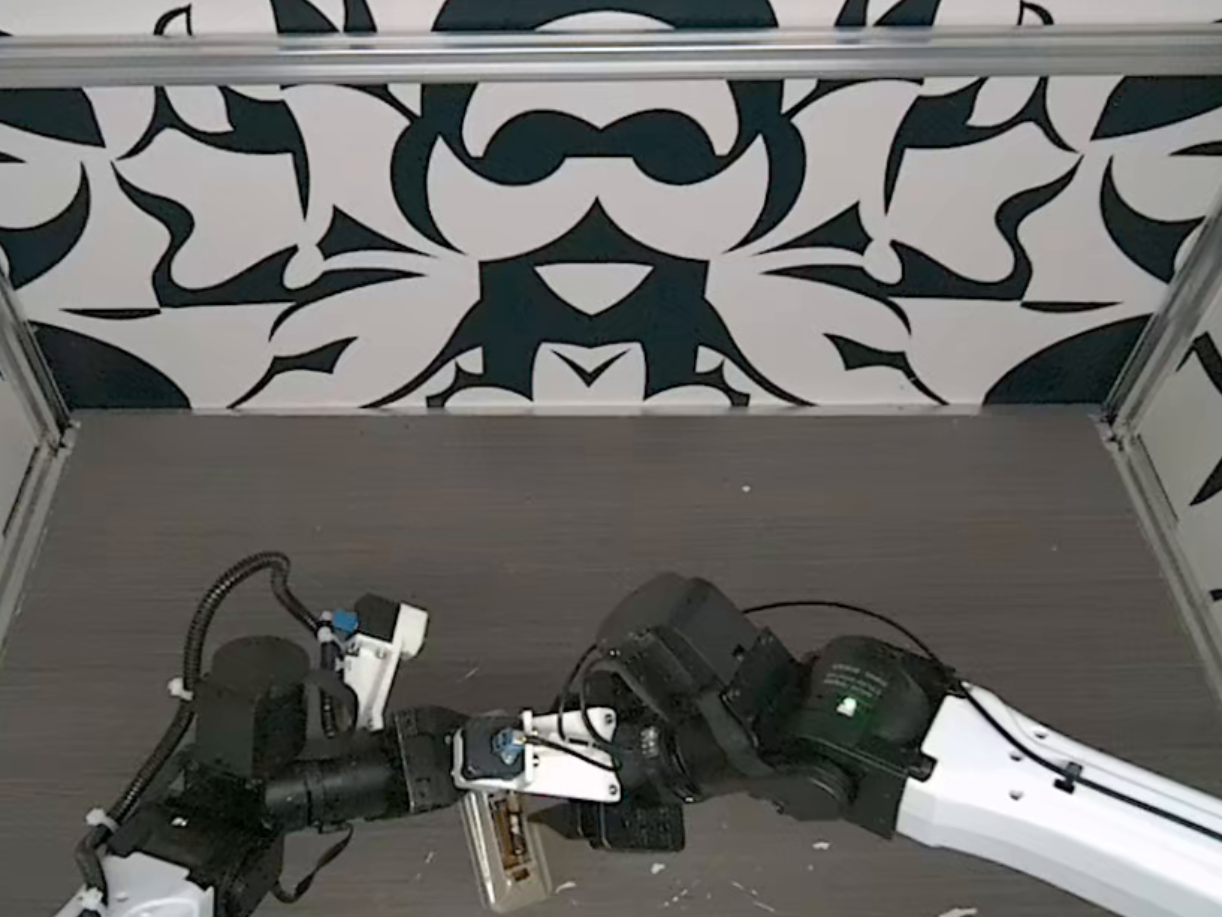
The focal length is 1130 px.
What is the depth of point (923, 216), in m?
1.092
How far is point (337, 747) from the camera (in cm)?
71.6
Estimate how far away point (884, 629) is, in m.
0.560
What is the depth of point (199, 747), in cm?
65.0
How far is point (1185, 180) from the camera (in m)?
1.055
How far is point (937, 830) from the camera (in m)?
0.504
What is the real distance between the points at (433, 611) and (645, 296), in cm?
51.8
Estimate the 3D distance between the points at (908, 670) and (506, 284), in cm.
72.4
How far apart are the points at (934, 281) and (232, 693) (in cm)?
83.6
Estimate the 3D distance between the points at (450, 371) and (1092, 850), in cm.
88.7
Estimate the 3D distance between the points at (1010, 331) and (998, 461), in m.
0.142
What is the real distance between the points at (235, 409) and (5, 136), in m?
0.357
